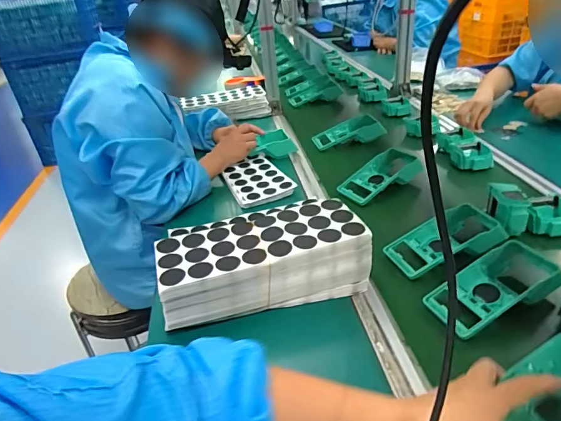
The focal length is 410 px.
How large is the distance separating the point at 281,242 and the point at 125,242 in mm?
420

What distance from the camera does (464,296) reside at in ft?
1.881

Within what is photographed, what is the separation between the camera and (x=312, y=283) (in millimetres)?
590

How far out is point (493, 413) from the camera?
33.1 centimetres

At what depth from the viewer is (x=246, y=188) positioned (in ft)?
2.956

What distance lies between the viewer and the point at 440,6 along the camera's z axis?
5.849ft

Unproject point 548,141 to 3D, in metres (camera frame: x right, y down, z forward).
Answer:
(0.685, -0.176, 1.046)

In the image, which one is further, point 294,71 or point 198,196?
point 294,71

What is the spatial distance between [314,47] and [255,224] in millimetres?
2385

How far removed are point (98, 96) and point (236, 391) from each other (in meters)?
0.634

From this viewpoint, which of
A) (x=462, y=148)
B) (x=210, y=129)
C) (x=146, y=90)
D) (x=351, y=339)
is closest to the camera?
(x=351, y=339)

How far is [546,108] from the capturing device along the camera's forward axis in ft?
3.393

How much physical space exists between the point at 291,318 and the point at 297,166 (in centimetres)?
51.2

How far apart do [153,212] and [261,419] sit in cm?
58.1

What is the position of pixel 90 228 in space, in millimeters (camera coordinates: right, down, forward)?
(-404, 39, 854)

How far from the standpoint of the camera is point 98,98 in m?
0.750

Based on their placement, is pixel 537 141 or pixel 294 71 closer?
pixel 537 141

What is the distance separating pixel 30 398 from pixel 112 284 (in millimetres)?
737

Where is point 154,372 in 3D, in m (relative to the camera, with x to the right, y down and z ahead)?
(-0.097, 0.124, 0.310)

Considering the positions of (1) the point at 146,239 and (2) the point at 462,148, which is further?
(2) the point at 462,148

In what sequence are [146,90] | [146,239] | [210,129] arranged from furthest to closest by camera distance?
[210,129], [146,239], [146,90]

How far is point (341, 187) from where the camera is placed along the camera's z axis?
0.876 meters

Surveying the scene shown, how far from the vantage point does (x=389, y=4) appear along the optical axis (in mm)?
1995
